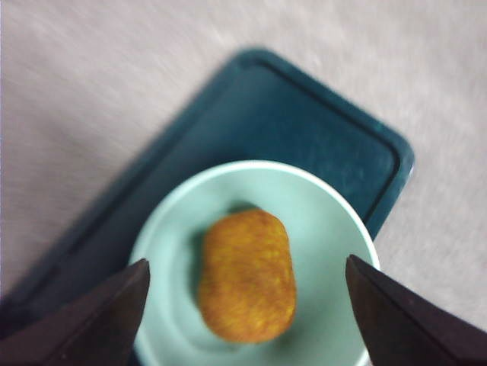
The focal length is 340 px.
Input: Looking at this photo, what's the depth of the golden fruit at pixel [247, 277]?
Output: The camera is 18cm from the golden fruit at pixel [247, 277].
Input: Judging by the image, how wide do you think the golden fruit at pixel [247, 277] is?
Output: That'd be about 5cm.
